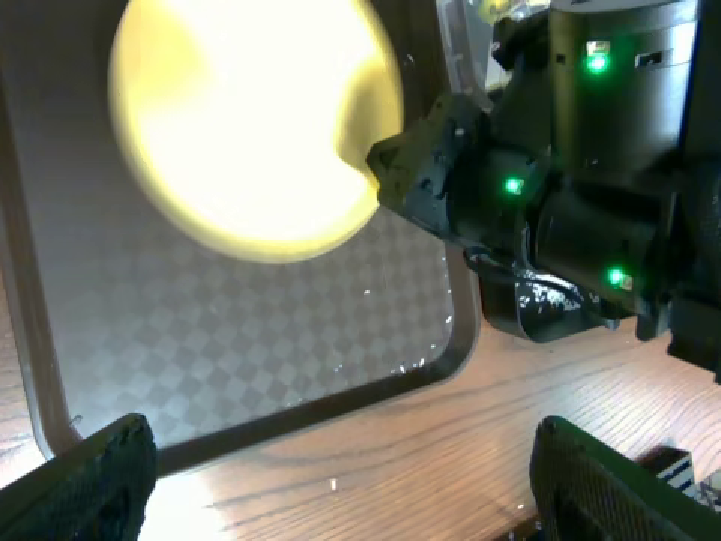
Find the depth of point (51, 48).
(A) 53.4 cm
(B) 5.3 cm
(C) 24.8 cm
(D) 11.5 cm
(C)

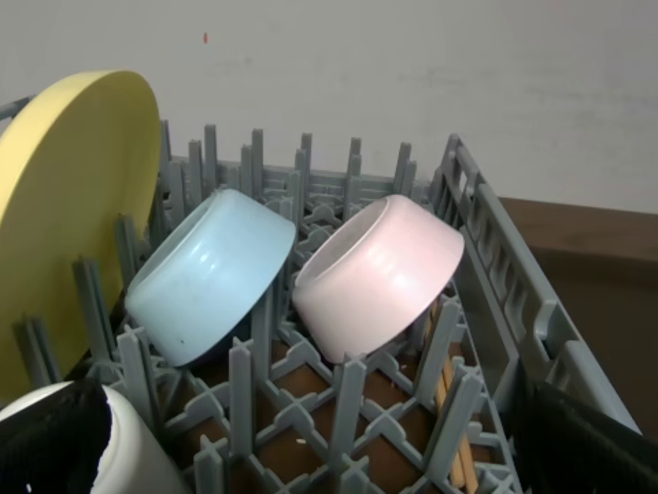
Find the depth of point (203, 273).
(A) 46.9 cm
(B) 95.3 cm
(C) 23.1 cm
(C)

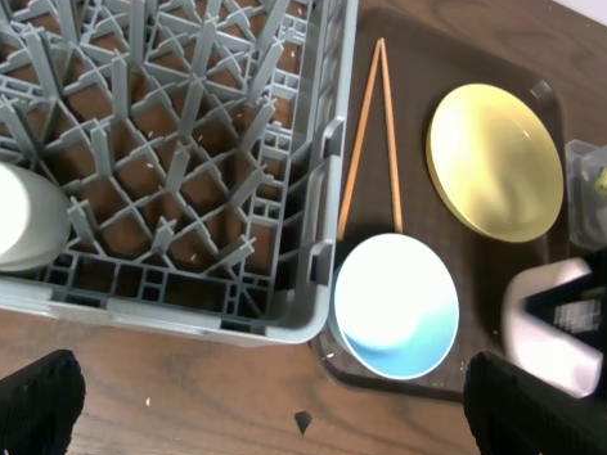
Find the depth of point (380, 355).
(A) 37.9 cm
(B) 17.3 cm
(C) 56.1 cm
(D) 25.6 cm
(A)

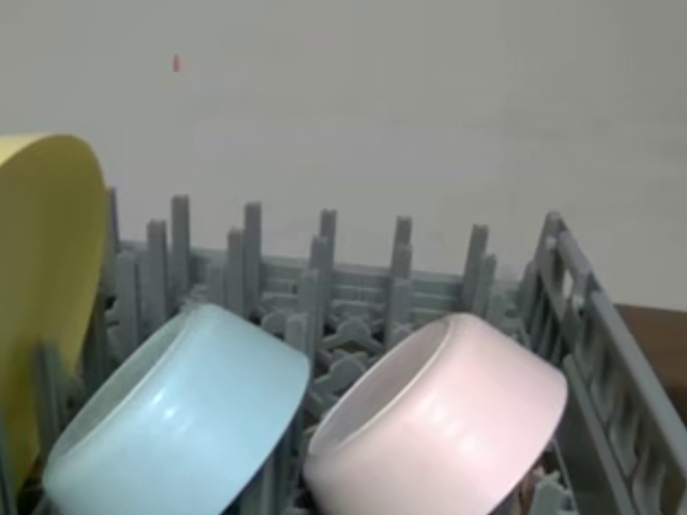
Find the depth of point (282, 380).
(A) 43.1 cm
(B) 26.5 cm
(B)

